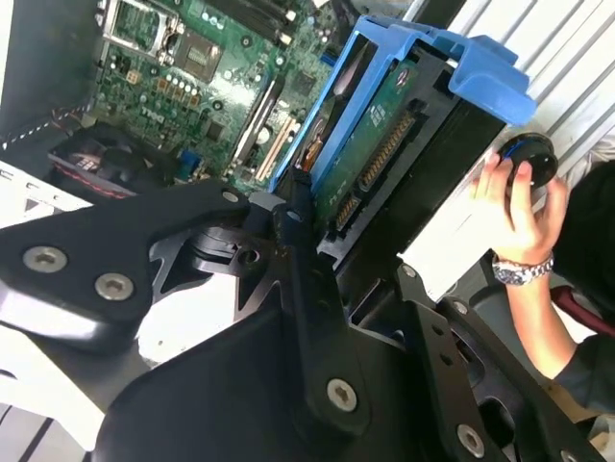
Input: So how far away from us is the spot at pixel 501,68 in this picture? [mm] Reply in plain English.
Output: The depth of the spot at pixel 501,68 is 96 millimetres.
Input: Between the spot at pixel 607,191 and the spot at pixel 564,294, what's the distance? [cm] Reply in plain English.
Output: Between the spot at pixel 607,191 and the spot at pixel 564,294, the distance is 32.9 centimetres.
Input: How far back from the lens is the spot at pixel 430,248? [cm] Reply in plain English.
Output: The distance between the lens and the spot at pixel 430,248 is 54.1 centimetres.
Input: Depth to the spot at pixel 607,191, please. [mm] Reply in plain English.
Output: The estimated depth of the spot at pixel 607,191 from the camera is 678 millimetres.
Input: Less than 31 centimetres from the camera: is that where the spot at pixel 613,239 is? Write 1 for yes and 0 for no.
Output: 0
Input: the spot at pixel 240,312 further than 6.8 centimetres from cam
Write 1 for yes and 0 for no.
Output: 1
